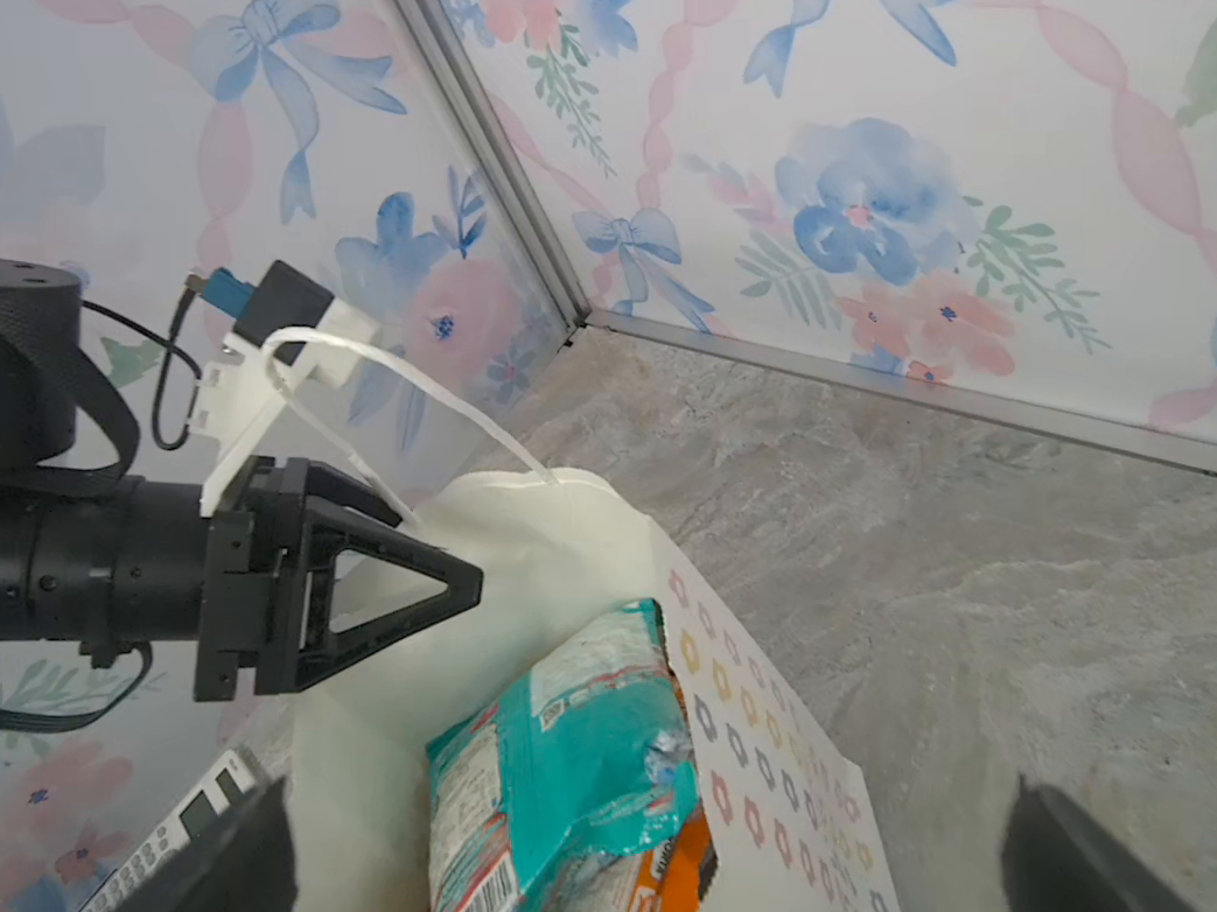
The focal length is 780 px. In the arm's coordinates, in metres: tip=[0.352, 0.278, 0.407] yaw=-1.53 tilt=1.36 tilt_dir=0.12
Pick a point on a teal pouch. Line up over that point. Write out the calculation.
Teal pouch: at (564, 773)
Going straight down, the gripper lands: below the image
Offset right in the image ≈ -0.109 m
Offset up in the image ≈ 0.106 m
Image right, in the arm's axes = (cos(yaw), sin(yaw)) = (cos(-1.53), sin(-1.53)) = (0.041, -0.999)
Image up, in the arm's axes = (-sin(yaw), cos(yaw)) = (0.999, 0.041)
Move = offset right * image right + offset up * image up = -0.109 * (0.041, -0.999) + 0.106 * (0.999, 0.041) = (0.101, 0.113) m
New position = tip + move = (0.352, 0.278) + (0.101, 0.113) = (0.453, 0.391) m
Length of the move = sqrt(0.101^2 + 0.113^2) = 0.152 m
Lined up before the move (within 0.02 m)? 0.152 >= 0.02, so no
